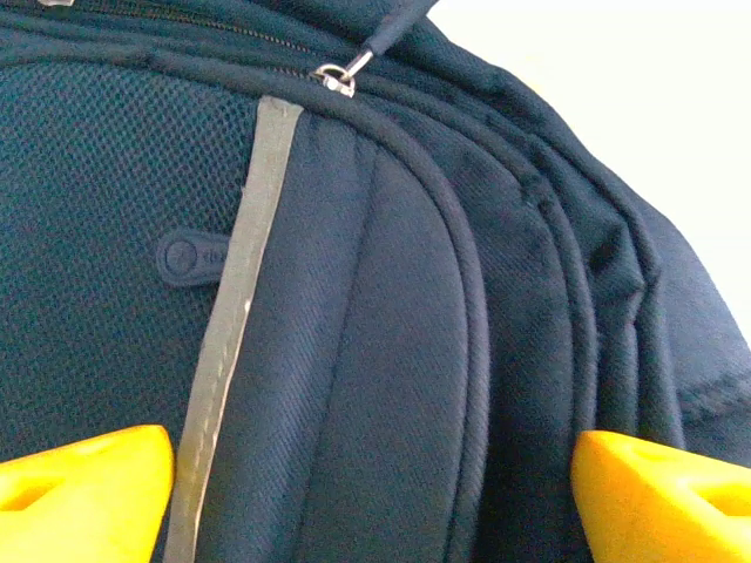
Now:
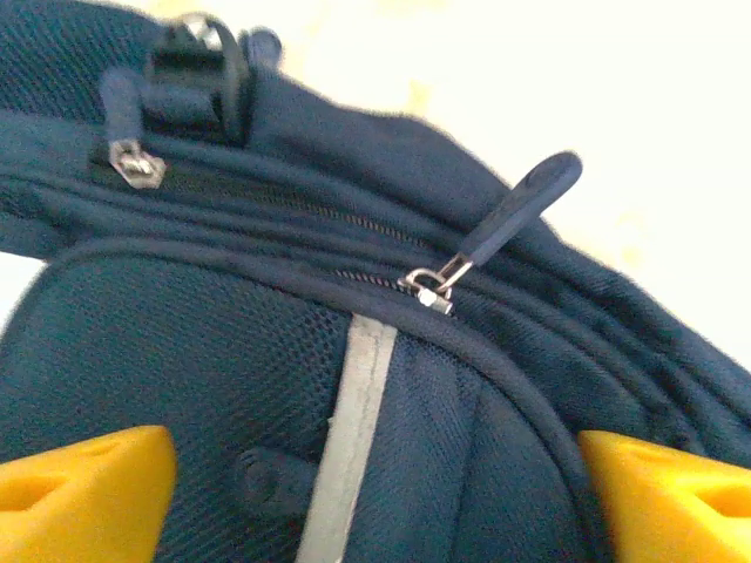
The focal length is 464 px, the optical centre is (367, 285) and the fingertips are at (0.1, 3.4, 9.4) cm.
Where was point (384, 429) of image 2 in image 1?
[289, 190]
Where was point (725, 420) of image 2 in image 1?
[583, 186]
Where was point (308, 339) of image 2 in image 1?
[222, 124]
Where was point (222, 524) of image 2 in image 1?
[149, 297]
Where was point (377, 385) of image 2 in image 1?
[283, 153]
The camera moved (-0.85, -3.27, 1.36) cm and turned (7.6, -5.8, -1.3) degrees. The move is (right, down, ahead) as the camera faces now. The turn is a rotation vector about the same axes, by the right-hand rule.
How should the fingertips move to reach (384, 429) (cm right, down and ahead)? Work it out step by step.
Match in image 1: (289, 190)
Lens distortion: small
Corrected for the turn = (289, 190) rotated by (-7.6, 5.8, 1.3) degrees = (339, 252)
Parallax in y = 252 − 429 = -177 px
Pixels from centre = 252 − 285 = -33 px
Depth = (focal length × move down − pixels from centre × move ahead) / parallax = (464 × (-3.27) − (-33) × 1.36) / (-177) = (-1517.28 − (-44.88)) / (-177) = -1472.4 / (-177) = 8.3 cm
Right of the camera = (x − centre x) × depth / focal length = (384 − 367) × 8.3 / 464 = 0.3 cm
Down from the camera = (y − centre y) × depth / focal length = (429 − 285) × 8.3 / 464 = 2.6 cm
Offset = (right, down, depth) − fingertips = (0.3, 2.6, 8.3) − (0.1, 3.4, 9.4) = (0.2, -0.8, -1.1) cm
Would closing now pinch that exact spot? maybe
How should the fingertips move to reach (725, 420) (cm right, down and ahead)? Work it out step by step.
Match in image 1: (583, 186)
Lens distortion: small
Corrected for the turn = (583, 186) rotated by (-7.6, 5.8, 1.3) degrees = (640, 251)
Parallax in y = 251 − 420 = -169 px
Pixels from centre = 251 − 285 = -34 px
Depth = (focal length × move down − pixels from centre × move ahead) / parallax = (464 × (-3.27) − (-34) × 1.36) / (-169) = (-1517.28 − (-46.24)) / (-169) = -1471.04 / (-169) = 8.7 cm
Right of the camera = (x − centre x) × depth / focal length = (725 − 367) × 8.7 / 464 = 6.7 cm
Down from the camera = (y − centre y) × depth / focal length = (420 − 285) × 8.7 / 464 = 2.5 cm
Offset = (right, down, depth) − fingertips = (6.7, 2.5, 8.7) − (0.1, 3.4, 9.4) = (6.6, -0.9, -0.7) cm
Would closing now pinch that exact spot? no
